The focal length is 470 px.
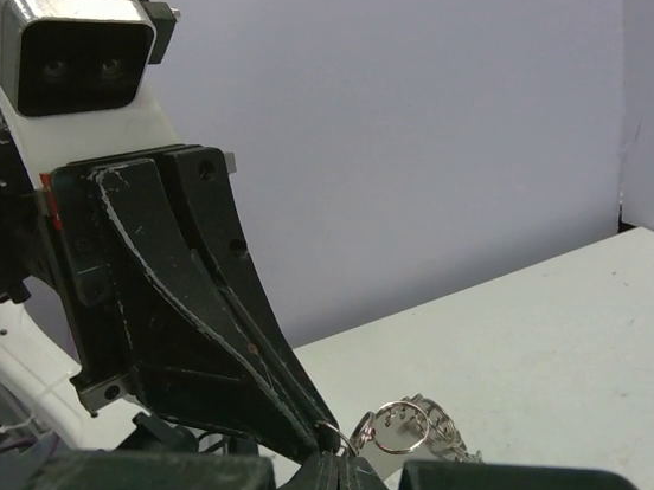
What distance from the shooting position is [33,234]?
0.215 meters

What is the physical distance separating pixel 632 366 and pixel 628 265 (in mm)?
225

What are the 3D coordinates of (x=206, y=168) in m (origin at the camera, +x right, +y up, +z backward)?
(-0.043, 0.028, -0.171)

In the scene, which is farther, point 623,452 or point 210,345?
point 623,452

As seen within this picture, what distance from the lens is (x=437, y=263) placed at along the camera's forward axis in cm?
74.6

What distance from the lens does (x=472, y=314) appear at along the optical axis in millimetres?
695

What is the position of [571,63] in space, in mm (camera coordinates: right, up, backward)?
(355, 263, -667)

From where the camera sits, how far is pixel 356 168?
0.661 metres

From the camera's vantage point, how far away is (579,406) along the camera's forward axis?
49.6 cm

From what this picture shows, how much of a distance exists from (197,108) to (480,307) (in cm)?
49.3

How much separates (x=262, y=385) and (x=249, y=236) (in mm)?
534

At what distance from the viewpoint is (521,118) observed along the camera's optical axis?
2.241ft

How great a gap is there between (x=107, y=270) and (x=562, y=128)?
0.719 m

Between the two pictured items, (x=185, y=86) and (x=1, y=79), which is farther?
(x=185, y=86)

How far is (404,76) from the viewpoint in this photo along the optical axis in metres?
0.626

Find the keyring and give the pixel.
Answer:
(403,426)

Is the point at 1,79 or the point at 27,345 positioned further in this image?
the point at 27,345

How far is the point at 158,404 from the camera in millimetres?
170
